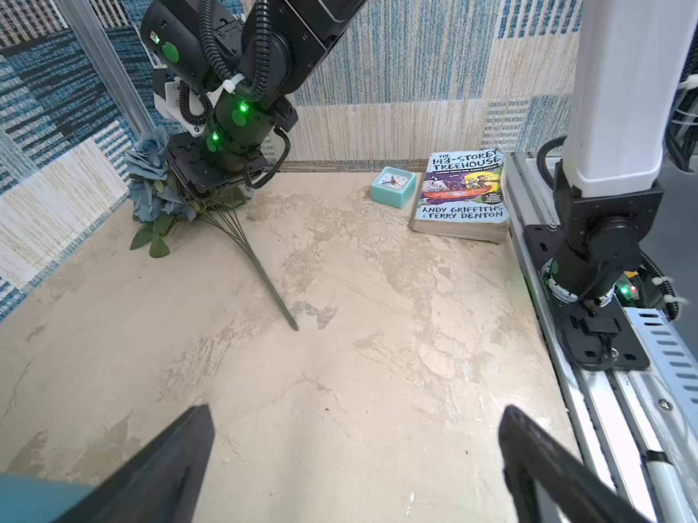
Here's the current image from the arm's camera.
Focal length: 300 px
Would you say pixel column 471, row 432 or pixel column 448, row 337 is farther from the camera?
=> Pixel column 448, row 337
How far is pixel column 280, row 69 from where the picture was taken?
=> About 0.243 m
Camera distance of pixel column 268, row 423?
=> About 0.301 m
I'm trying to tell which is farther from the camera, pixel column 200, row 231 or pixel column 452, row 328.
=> Pixel column 200, row 231
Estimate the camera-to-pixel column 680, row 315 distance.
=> About 0.332 m
